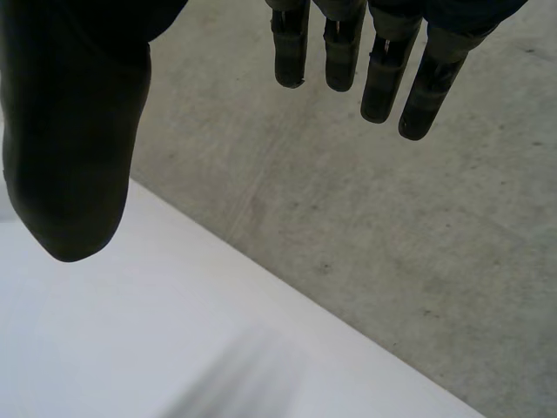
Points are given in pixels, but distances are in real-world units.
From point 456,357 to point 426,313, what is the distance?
0.306 feet

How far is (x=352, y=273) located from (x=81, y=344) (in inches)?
18.32

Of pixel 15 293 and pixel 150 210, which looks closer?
pixel 15 293

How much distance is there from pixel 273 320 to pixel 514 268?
41.4 cm

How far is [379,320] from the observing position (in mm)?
654

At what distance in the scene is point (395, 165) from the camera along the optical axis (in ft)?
2.03

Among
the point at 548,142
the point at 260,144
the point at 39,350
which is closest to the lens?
the point at 39,350

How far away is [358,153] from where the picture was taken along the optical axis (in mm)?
639

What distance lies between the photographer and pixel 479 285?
591 mm

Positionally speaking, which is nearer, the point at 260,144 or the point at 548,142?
the point at 548,142

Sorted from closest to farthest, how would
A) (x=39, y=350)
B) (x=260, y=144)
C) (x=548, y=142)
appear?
1. (x=39, y=350)
2. (x=548, y=142)
3. (x=260, y=144)

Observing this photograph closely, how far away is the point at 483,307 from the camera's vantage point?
593 millimetres

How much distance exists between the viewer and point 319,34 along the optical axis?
641 mm

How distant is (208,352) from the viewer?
437 millimetres

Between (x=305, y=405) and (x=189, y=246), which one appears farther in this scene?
(x=189, y=246)

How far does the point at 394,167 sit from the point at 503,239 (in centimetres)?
21.6

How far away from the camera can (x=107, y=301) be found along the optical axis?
1.420ft

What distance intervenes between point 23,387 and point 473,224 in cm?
65.1

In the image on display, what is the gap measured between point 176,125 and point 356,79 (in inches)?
15.68

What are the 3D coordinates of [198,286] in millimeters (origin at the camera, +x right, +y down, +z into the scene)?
(-123, 129, 553)

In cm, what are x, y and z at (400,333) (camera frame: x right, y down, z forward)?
(23.6, 24.1, 64.3)

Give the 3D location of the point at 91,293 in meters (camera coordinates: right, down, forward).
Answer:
(-0.233, 0.110, 0.432)

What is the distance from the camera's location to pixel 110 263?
50.0 centimetres
